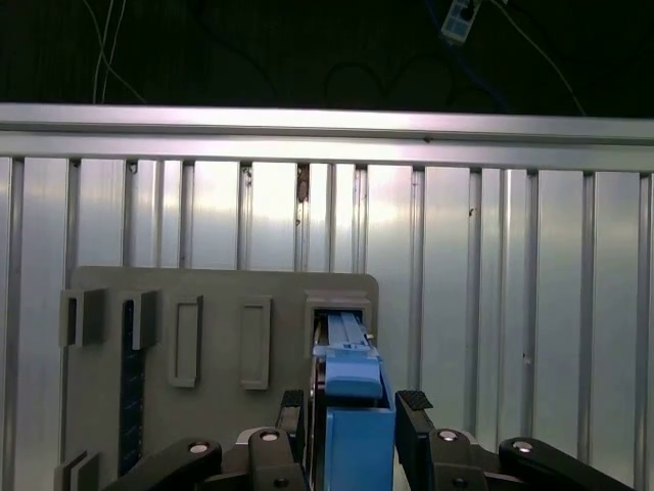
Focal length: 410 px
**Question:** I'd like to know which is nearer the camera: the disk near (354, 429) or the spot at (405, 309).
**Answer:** the disk near (354, 429)

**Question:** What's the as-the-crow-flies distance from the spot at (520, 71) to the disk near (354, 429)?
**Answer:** roughly 124.8 centimetres

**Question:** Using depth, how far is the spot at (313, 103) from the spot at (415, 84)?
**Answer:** About 28.6 centimetres, straight-line.

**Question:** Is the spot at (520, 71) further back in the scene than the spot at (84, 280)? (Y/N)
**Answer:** Y

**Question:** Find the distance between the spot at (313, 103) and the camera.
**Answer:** I'd estimate 111.6 centimetres.

